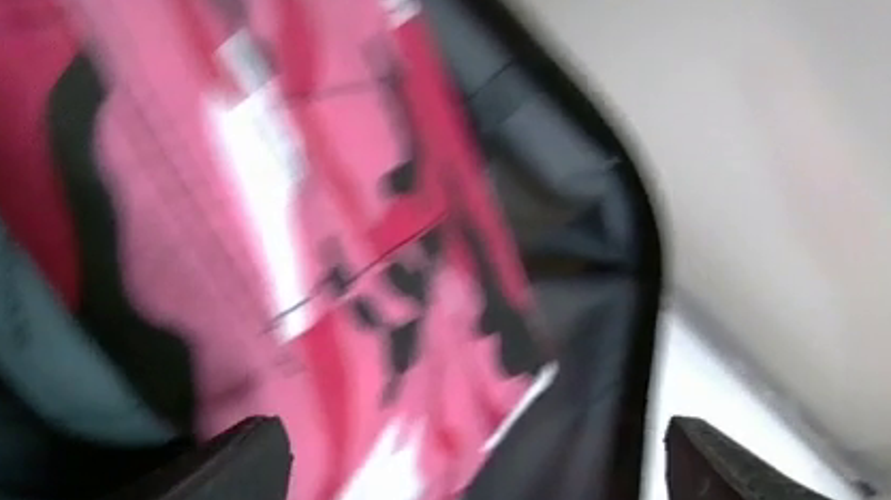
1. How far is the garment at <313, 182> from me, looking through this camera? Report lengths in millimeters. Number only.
287
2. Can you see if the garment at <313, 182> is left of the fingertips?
Yes
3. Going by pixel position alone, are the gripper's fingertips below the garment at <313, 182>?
Yes
